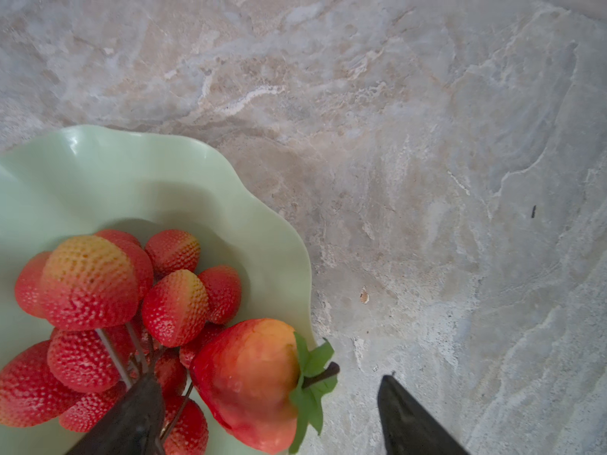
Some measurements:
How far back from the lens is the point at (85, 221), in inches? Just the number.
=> 6.4
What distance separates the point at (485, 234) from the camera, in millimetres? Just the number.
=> 238
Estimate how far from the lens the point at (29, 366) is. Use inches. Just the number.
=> 4.6
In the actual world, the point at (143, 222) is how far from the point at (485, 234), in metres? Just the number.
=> 0.279
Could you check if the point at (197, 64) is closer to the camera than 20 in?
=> Yes
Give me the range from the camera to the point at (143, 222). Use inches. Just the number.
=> 6.9
